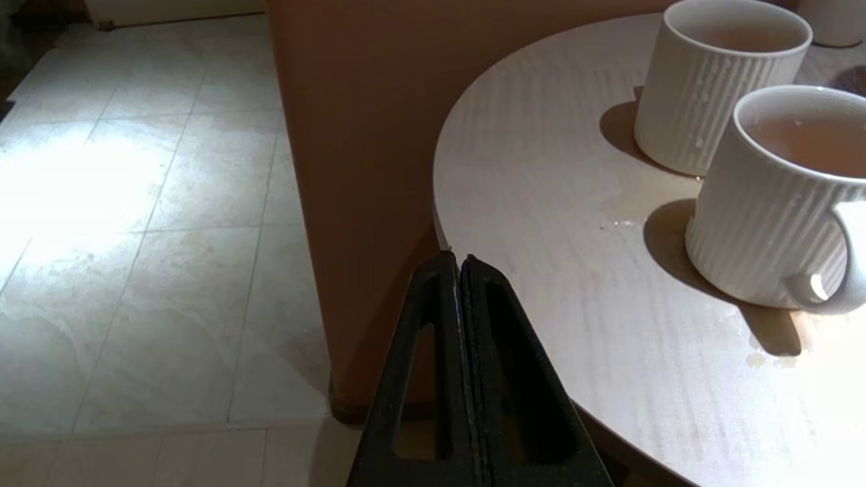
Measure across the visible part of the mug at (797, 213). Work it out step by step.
Real span ~ 12.5 cm
Opposite edges: (759, 305), (848, 93)
Span in the image = sqrt((848 - 759)**2 + (305 - 93)**2) = 230 px
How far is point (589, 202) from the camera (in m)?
0.420
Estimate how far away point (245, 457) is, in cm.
115.9
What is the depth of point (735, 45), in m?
0.433
